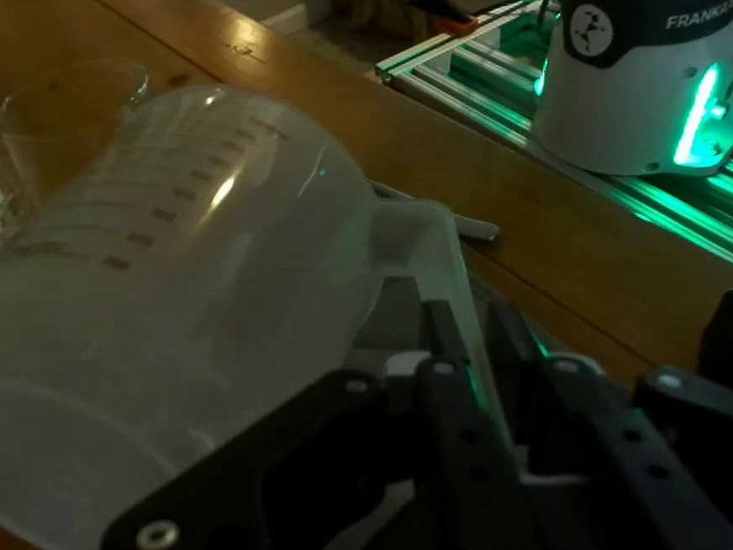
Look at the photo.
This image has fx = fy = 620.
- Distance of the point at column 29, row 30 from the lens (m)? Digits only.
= 0.623
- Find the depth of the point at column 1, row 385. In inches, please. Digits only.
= 5.3
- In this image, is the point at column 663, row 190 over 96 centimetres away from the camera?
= nope
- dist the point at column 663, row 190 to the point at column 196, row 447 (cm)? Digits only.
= 46.5
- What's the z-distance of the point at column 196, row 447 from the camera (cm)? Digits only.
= 14.2
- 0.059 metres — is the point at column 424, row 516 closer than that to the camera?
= nope
